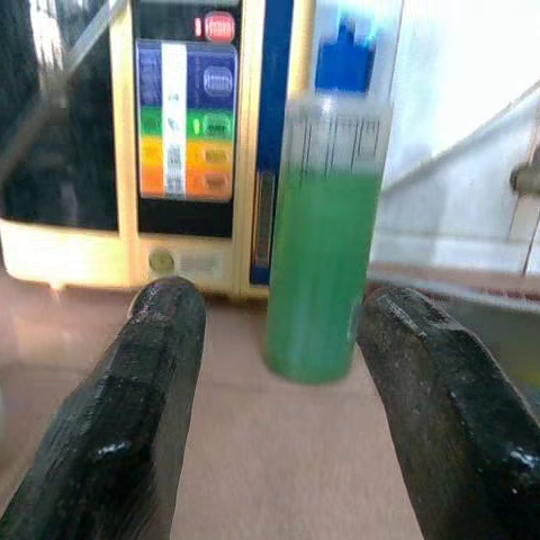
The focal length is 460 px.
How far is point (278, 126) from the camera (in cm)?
30.3
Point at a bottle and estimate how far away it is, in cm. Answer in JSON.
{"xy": [334, 129], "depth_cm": 23.2}
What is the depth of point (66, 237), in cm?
33.7
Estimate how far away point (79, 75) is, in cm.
29.8
